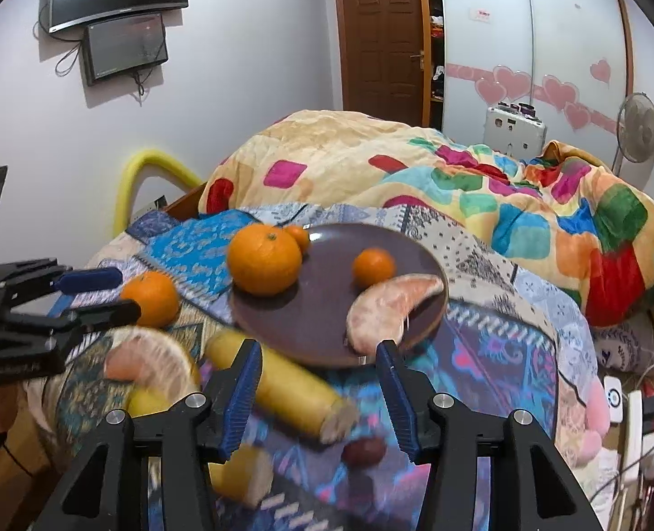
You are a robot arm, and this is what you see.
How do pixel (x=171, y=262) and pixel (x=444, y=147) compare, which is closer to the camera?
Answer:
pixel (x=171, y=262)
which one closer to camera, pixel (x=252, y=153) or pixel (x=106, y=168)?
Answer:
pixel (x=252, y=153)
At what distance from the camera does pixel (x=264, y=126) appear?
Answer:
68.4 inches
distance camera pixel (x=491, y=258)
Answer:
14.9 inches
I'd like to know the distance between pixel (x=519, y=375) and pixel (x=264, y=126).
Answer:
77.6 inches
How far off is pixel (x=519, y=375) from whoever took this picture?
Answer:
6.7 inches
